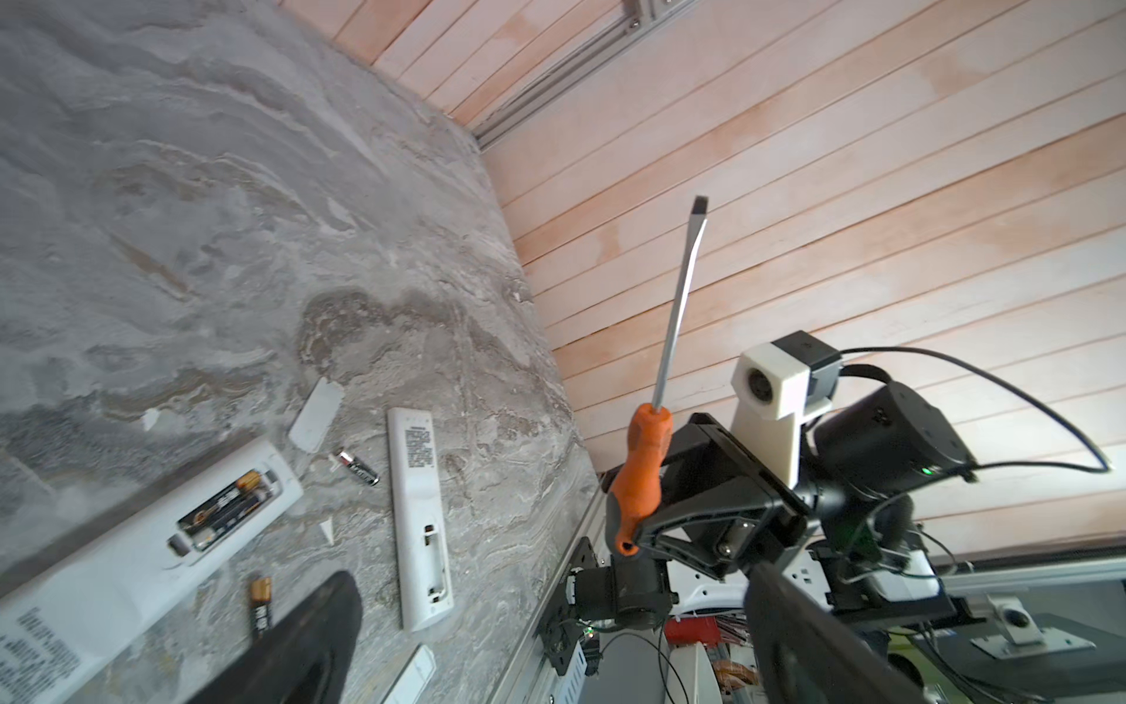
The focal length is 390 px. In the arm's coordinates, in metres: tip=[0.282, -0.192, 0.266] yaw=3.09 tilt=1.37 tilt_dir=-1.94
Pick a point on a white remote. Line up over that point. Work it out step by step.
White remote: pixel (420, 524)
Going straight down, the gripper lands at: (115, 674)
Gap right in the image ~ 0.152 m
Gap up in the image ~ 0.114 m
Image right, in the arm's axes = (cos(yaw), sin(yaw)) = (cos(3.09), sin(3.09)) = (-0.999, 0.052)
Image up, in the arm's axes = (-sin(yaw), cos(yaw)) = (-0.052, -0.999)
Move = gap right * image right + gap up * image up = 0.152 * (-0.999, 0.052) + 0.114 * (-0.052, -0.999) = (-0.158, -0.106) m
Goal = tip + move = (0.282, -0.192) + (-0.158, -0.106) = (0.124, -0.298) m
Distance to move = sqrt((-0.158)**2 + (-0.106)**2) = 0.190 m
Already lined up (within 0.02 m)? 0.190 >= 0.02, so no
